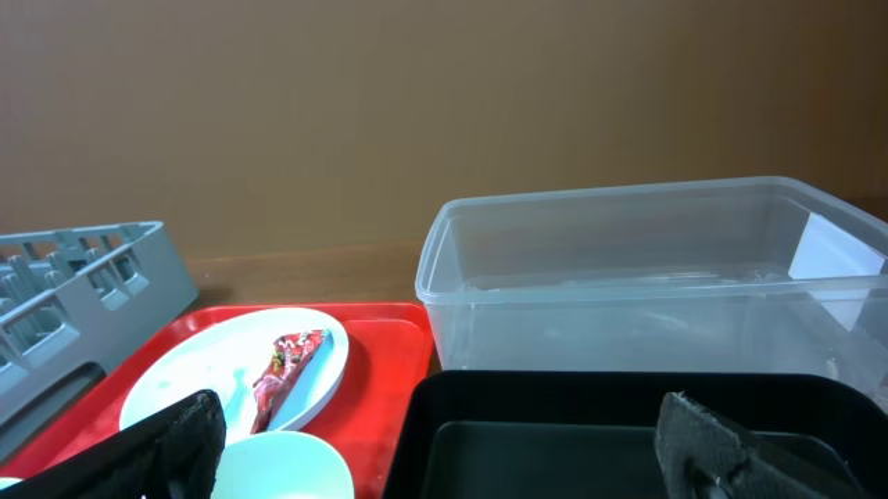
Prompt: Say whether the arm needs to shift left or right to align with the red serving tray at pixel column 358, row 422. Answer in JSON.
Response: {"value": "left"}

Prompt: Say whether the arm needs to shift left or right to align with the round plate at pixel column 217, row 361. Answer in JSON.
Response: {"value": "left"}

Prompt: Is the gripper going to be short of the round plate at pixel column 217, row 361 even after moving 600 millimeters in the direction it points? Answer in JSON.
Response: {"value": false}

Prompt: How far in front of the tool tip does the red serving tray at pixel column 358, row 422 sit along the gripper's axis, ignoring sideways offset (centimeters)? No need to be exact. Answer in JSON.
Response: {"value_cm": 18}

